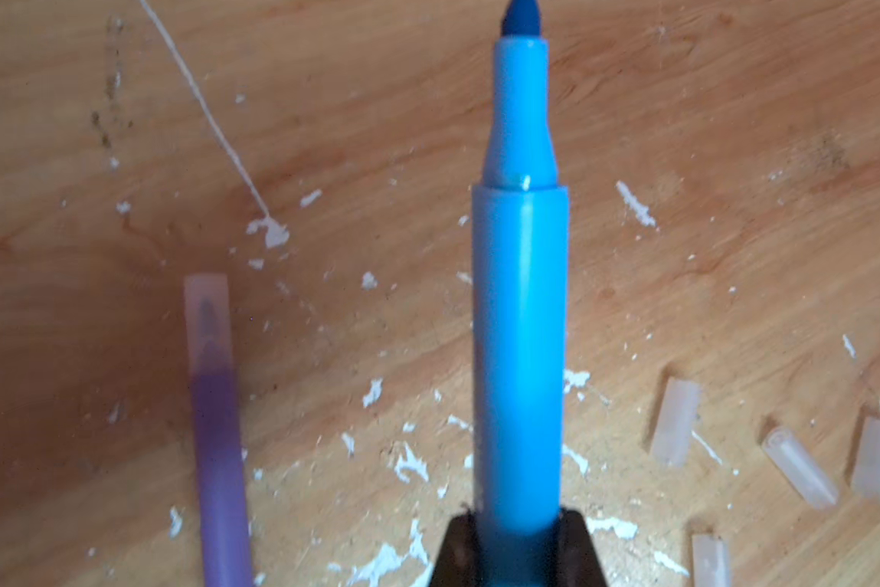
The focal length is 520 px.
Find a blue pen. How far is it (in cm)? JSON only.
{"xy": [522, 209], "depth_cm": 7.3}
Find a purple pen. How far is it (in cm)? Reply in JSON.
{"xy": [206, 289], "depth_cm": 20.2}
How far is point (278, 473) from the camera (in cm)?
20.2
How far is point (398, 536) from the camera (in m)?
0.207
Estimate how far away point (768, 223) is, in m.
0.287
